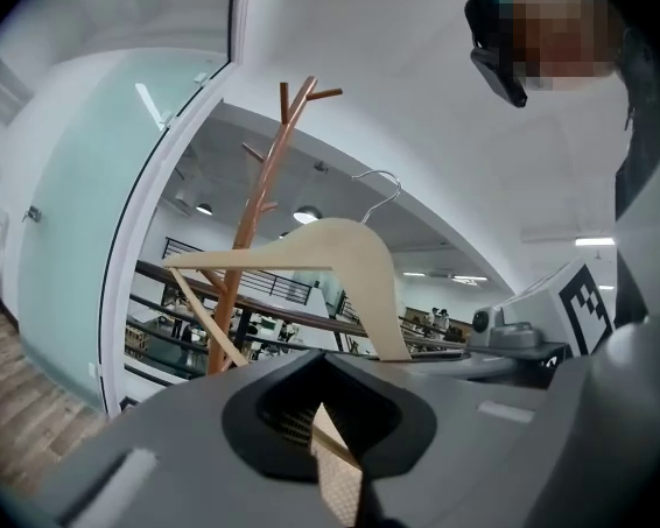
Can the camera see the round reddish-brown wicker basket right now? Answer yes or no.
No.
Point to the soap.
I can't find the soap in this picture.
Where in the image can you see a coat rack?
(x=255, y=213)
